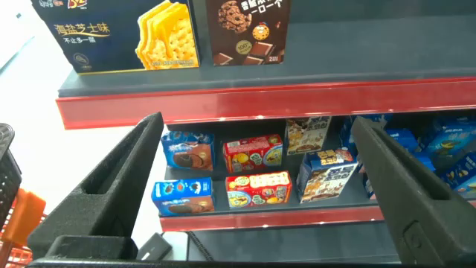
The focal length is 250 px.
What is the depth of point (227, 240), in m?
0.787
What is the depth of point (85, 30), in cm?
22.6
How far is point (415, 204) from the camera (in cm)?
7.7
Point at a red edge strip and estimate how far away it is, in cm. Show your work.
Position in the image: (419, 95)
Endpoints: (266, 86), (267, 118)
Span in the image = √((267 - 266)² + (118 - 86)²) = 32 px
Real span ≈ 3.5 cm
Distance = focal length × real span / span in the image = 250 × 3.5 / 32 = 27.3 cm
